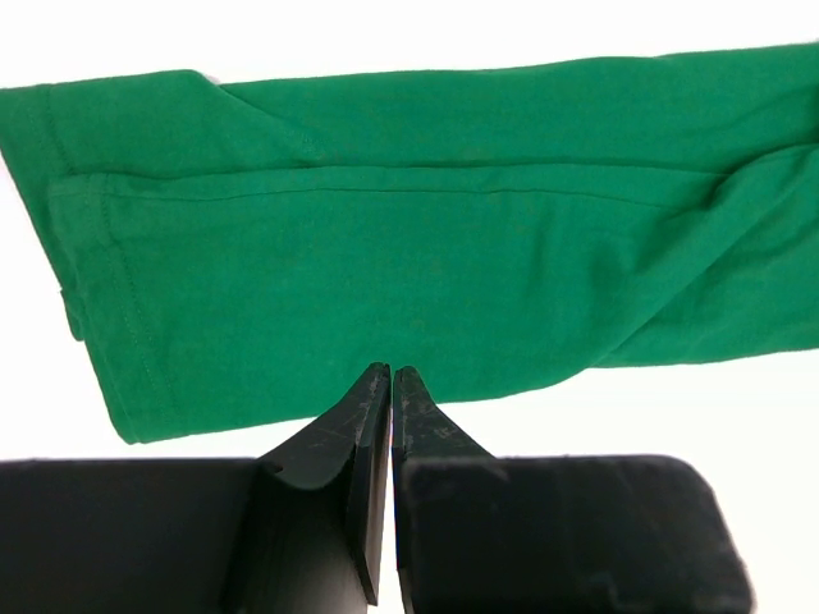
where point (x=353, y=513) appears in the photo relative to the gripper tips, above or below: below
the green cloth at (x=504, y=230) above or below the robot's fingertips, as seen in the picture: above
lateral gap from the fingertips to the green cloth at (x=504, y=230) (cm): right by 5
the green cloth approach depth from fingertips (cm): 10
